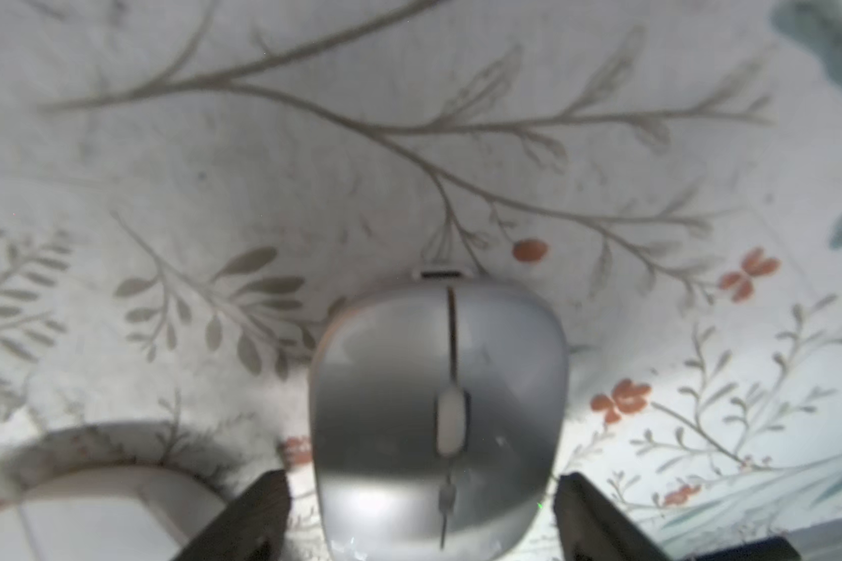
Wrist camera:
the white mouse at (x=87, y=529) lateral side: left
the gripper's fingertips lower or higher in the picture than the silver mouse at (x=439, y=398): lower
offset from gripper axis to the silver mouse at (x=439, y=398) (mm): right by 2; up by 35
